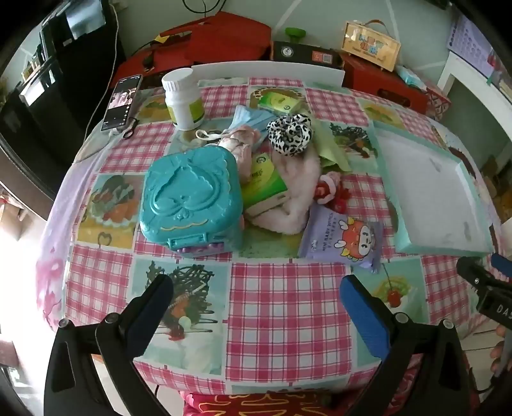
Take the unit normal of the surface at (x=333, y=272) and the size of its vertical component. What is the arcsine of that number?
90 deg
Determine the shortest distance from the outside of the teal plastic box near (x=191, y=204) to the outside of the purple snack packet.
5 cm
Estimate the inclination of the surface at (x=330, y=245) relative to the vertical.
74 deg
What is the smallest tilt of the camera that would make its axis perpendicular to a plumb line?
61 deg
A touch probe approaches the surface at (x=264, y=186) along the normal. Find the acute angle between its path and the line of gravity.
12 deg
